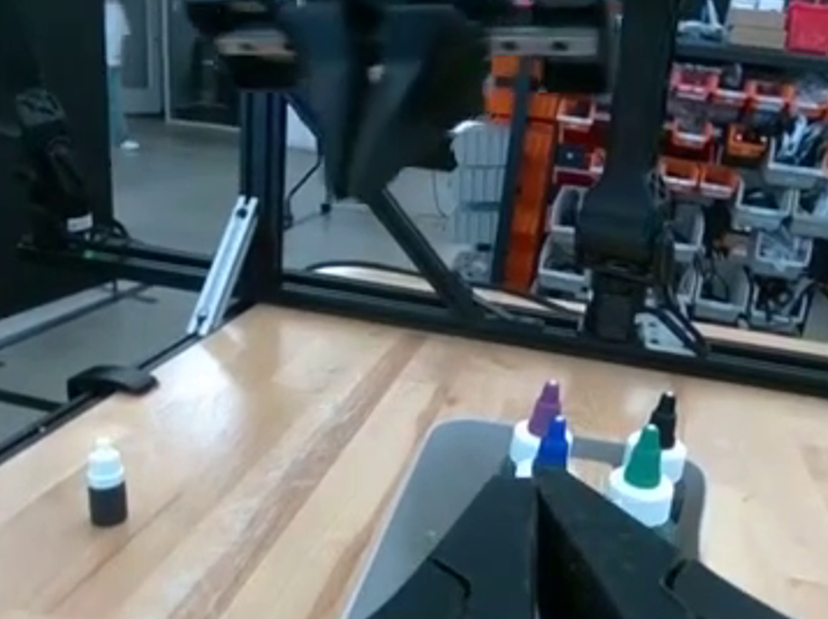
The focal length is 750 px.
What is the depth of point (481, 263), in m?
2.812
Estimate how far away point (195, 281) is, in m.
0.787
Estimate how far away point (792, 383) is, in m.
0.702
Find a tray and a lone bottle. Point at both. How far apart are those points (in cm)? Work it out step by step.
Tray: at (444, 467), depth ≈ 38.9 cm
Lone bottle: at (107, 485), depth ≈ 39.8 cm
Offset across the image ≈ 17.9 cm
Depth offset = 39.8 − 38.9 = 0.9 cm
Total distance = √(offset across the image² + depth offset²) = √(17.9² + 0.9²) = 17.9 cm
